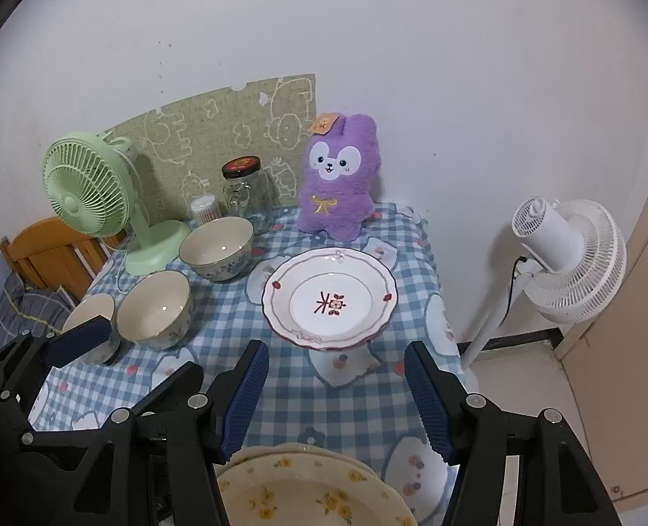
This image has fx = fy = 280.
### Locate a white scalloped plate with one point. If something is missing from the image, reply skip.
(x=328, y=302)

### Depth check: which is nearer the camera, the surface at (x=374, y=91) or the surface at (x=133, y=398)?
The surface at (x=133, y=398).

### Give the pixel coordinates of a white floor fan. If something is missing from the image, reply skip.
(x=568, y=259)

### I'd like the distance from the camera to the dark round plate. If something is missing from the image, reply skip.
skip

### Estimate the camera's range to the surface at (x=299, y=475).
191 mm.

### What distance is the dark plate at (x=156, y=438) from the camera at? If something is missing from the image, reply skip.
skip

